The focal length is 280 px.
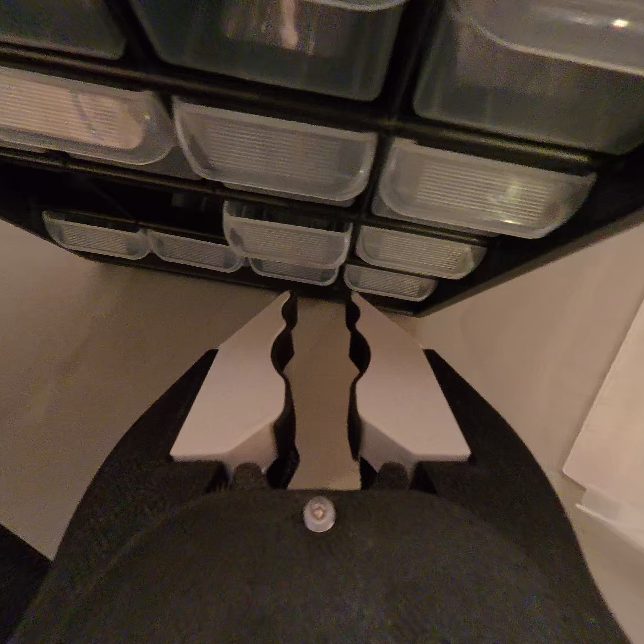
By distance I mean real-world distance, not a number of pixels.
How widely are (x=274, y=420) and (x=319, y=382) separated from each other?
145 millimetres

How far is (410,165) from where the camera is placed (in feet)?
0.249

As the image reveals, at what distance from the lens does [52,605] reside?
0.042 m

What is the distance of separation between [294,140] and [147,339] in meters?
0.196

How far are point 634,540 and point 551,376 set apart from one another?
0.102 meters

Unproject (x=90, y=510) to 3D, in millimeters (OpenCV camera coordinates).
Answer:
(-44, 36, 53)

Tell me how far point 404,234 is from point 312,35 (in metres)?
0.074

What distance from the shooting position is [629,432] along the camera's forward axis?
0.214 m

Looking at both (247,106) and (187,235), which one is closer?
(247,106)

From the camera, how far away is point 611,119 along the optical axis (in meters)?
0.059

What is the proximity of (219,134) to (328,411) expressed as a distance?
18.2 centimetres

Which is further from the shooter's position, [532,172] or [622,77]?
[532,172]

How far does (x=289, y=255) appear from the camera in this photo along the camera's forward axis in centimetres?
12.7

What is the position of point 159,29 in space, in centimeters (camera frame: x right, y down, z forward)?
(-3.4, -6.2, 5.9)

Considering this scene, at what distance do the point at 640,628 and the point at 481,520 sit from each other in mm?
300

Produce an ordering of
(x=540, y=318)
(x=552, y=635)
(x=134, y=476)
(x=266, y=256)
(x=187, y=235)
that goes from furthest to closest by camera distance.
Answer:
(x=540, y=318) → (x=187, y=235) → (x=266, y=256) → (x=134, y=476) → (x=552, y=635)

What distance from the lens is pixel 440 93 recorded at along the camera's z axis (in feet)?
0.200

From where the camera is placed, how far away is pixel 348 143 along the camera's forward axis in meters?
0.074

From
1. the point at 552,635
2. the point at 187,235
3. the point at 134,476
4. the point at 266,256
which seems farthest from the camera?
the point at 187,235

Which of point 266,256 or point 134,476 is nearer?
point 134,476

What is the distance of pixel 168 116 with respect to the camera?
0.078 meters

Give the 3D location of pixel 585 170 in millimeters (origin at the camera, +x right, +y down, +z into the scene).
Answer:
(67, -38, 70)

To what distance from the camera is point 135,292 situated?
21.8 cm
